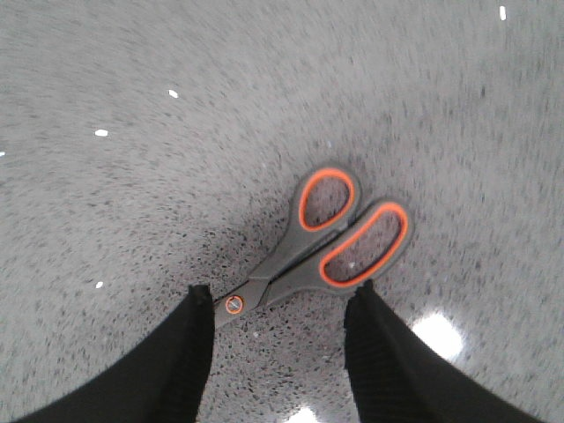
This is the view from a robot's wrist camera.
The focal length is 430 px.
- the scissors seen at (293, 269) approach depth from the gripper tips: 5 in
